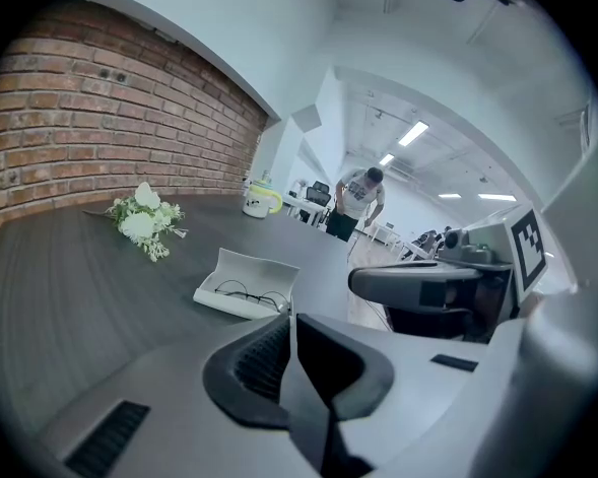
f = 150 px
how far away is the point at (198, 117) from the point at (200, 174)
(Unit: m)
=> I get 0.324 meters.
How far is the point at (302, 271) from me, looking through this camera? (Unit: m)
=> 0.410 meters, roughly.
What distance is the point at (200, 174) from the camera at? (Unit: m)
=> Roughly 0.779 meters.
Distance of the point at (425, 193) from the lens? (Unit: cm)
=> The camera is 459.0 centimeters from the point at (425, 193).
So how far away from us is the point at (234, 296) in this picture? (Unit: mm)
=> Roughly 238 millimeters from the viewpoint.
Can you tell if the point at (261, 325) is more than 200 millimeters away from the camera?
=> no
